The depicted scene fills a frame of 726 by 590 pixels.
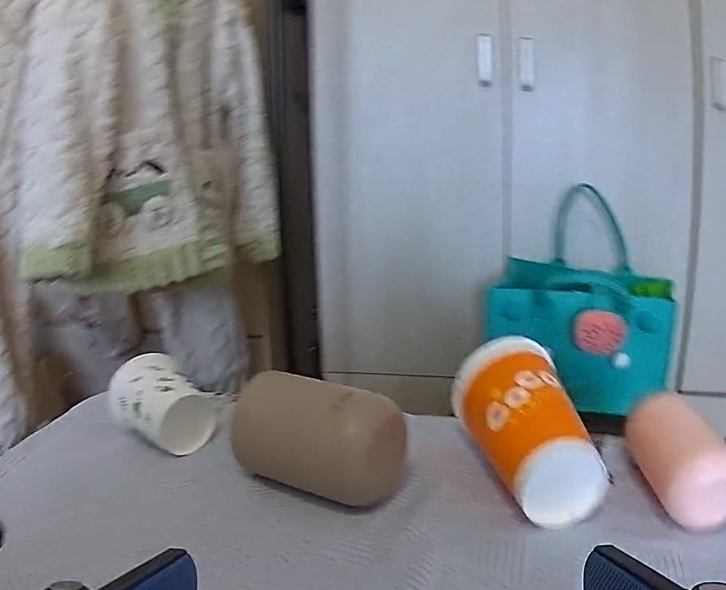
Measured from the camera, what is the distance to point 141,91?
0.821 m

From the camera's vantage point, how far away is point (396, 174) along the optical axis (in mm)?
1077

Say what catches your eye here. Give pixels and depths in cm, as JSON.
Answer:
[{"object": "wardrobe", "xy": [500, 97], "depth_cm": 101.0}, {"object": "orange cup", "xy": [530, 430], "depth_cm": 35.8}, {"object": "teal bag", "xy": [583, 338], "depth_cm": 84.4}, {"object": "pink cup", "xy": [689, 473], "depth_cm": 32.2}, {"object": "tan cup", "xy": [319, 447], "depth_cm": 36.1}]

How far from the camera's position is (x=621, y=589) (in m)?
0.097

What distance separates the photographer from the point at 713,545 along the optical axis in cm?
31.1

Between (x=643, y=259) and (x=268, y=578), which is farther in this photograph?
(x=643, y=259)

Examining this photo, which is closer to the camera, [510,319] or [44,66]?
[44,66]

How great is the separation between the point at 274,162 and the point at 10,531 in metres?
0.864

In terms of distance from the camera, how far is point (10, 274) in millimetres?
942

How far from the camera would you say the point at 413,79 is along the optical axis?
1036 millimetres

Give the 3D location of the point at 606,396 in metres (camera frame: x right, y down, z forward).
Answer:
(0.381, 0.149, 0.878)

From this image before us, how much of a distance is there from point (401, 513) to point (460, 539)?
46 millimetres

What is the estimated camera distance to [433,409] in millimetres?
1142

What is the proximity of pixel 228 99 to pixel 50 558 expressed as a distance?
0.876m

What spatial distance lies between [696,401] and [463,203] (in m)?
0.585

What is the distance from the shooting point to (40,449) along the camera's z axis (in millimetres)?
459

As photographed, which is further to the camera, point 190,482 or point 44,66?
point 44,66

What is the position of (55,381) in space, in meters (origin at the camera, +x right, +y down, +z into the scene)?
(-0.833, 0.200, 1.469)
